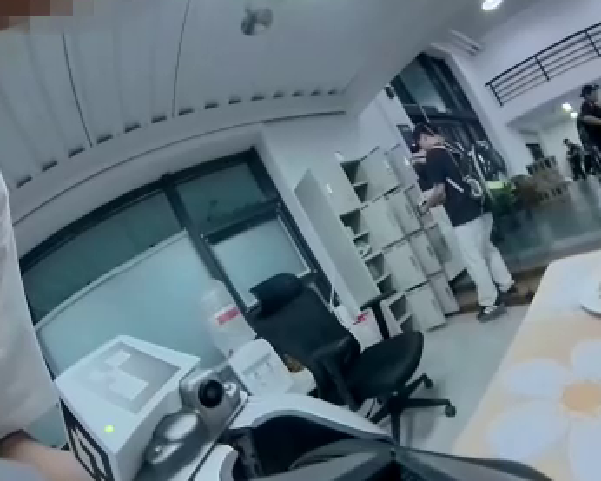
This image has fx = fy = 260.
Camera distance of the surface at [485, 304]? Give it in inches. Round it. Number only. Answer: 67
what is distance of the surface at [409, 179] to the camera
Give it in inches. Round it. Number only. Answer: 98
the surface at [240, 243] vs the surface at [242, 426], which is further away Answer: surface at [240, 243]
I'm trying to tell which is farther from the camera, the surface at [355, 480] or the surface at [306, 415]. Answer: surface at [306, 415]
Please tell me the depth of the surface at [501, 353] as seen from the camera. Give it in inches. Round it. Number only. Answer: 47
